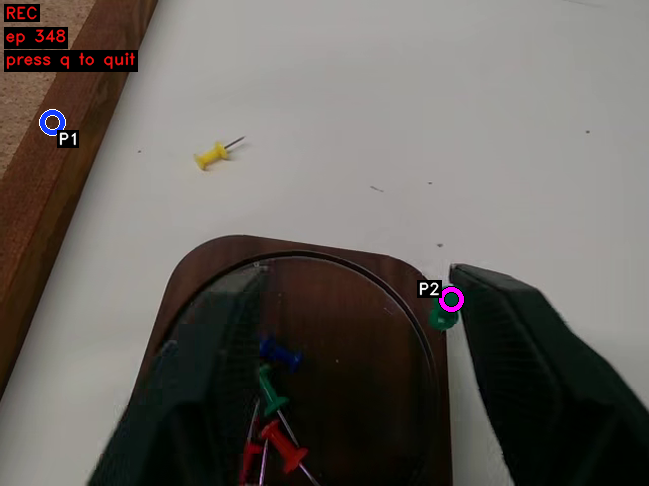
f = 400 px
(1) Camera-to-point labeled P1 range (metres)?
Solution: about 0.151 meters
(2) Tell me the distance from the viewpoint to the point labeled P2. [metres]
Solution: about 0.101 meters
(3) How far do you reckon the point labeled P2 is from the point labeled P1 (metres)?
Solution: about 0.156 meters
